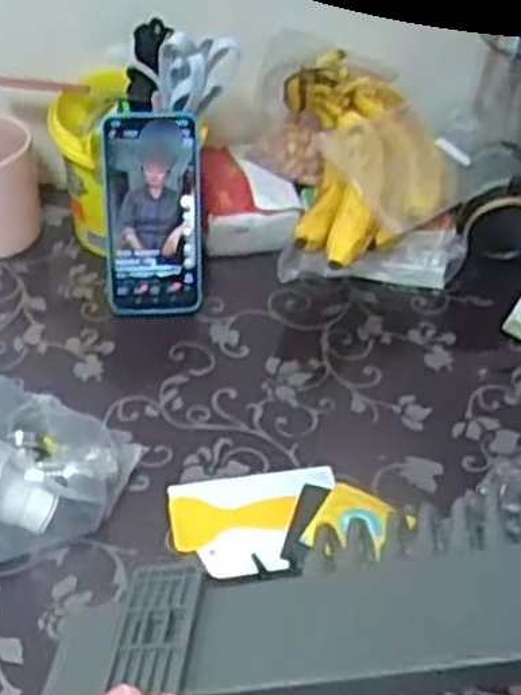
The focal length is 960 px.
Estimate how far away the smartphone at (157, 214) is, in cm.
81.8
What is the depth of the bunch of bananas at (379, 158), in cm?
83.9
